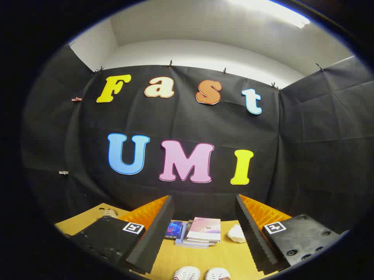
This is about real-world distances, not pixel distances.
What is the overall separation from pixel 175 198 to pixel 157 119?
65.0 cm

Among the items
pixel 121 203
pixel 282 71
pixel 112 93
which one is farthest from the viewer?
pixel 282 71

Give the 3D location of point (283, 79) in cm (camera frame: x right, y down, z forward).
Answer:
(113.7, -90.7, 107.5)

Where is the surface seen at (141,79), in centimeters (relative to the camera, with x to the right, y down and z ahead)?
(-42.7, -61.5, 97.4)

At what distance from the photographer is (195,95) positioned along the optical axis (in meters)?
0.936

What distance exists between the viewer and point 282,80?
3.493ft

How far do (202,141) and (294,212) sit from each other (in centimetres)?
92.3

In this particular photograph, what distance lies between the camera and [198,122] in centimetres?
89.7

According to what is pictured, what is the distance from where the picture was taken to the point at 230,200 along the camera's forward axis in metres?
0.798

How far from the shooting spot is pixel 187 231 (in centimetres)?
51.0

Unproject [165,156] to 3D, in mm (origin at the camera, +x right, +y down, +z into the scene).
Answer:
(-146, 123, 852)

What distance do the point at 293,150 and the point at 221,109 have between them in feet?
2.149

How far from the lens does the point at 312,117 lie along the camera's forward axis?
1.724ft

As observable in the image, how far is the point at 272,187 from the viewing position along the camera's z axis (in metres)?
0.802

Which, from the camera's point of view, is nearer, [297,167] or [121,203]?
[297,167]

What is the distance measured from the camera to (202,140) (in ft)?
2.873

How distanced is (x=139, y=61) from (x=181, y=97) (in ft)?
2.860

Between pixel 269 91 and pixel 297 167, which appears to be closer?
pixel 297 167

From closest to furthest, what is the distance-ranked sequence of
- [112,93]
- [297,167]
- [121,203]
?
[297,167] → [121,203] → [112,93]

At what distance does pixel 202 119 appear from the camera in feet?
2.959

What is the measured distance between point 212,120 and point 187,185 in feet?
1.811

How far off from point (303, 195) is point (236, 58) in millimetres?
1692
